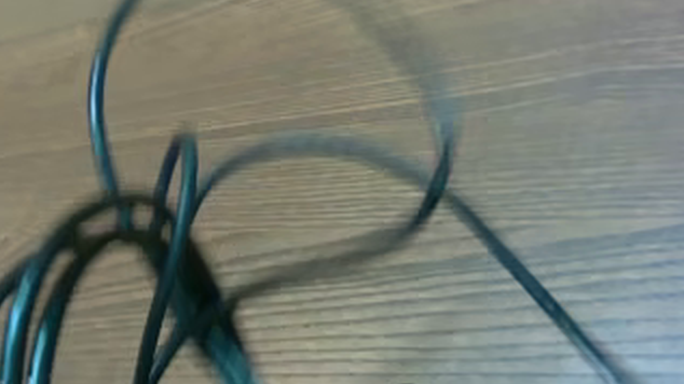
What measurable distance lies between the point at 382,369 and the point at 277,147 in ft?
0.594

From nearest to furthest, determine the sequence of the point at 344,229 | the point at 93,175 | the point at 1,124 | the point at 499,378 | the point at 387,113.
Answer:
1. the point at 499,378
2. the point at 344,229
3. the point at 387,113
4. the point at 93,175
5. the point at 1,124

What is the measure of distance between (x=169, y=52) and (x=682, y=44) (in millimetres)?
387

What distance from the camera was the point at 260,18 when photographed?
588 millimetres

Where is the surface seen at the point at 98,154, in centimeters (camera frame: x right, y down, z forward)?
(-20.5, -3.1, 56.4)

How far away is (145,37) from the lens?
2.080 feet

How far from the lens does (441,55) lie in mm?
494

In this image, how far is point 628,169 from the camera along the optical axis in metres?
0.407

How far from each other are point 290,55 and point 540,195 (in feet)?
0.748

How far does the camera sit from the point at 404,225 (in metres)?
0.432

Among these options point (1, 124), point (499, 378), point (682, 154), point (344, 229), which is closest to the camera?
point (499, 378)

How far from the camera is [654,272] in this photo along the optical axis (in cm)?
37.3

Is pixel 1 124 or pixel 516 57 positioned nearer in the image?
pixel 516 57

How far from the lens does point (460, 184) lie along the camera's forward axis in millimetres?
436

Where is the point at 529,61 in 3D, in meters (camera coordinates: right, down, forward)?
(0.115, -0.083, 0.467)

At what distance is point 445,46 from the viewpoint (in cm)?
49.8

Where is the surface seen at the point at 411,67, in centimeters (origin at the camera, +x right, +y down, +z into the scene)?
(4.5, -8.6, 49.8)

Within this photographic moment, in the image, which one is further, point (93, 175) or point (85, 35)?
point (85, 35)

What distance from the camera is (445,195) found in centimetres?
43.4

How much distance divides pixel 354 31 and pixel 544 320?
262 millimetres

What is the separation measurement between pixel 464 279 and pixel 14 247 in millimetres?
363

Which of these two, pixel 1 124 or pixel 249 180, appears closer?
pixel 249 180

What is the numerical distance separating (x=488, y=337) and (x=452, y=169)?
108 millimetres
